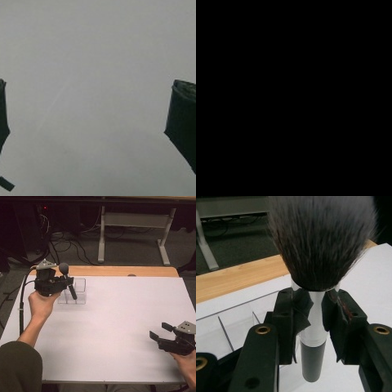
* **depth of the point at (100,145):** 0.18 m
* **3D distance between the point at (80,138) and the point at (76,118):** 0.02 m
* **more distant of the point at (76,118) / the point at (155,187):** the point at (76,118)
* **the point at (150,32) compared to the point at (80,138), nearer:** the point at (80,138)
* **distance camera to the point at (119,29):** 0.28 m
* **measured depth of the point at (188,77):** 0.22 m
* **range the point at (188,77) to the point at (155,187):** 0.10 m
